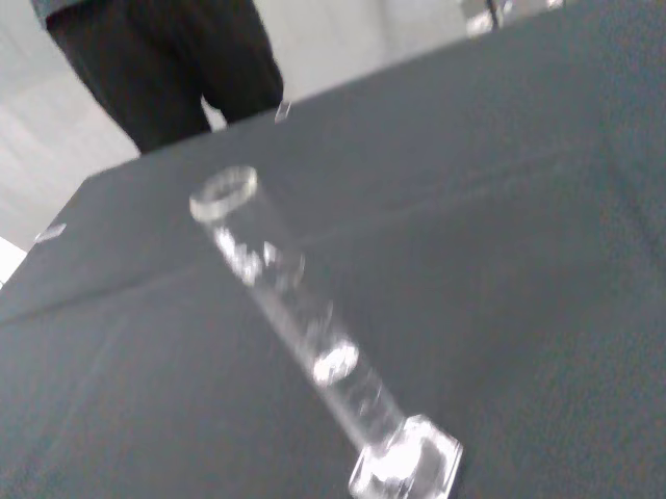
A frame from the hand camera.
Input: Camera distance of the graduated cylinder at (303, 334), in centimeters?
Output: It's 26.9 cm away.
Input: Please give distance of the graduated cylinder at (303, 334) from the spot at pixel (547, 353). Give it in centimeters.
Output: Around 16.7 cm.
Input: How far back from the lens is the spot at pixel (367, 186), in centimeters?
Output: About 60.0 cm from the camera.
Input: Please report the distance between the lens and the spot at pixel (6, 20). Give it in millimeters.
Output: Its depth is about 1774 mm.
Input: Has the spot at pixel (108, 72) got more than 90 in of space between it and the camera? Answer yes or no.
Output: No
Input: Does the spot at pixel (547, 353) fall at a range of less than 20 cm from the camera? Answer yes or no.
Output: No
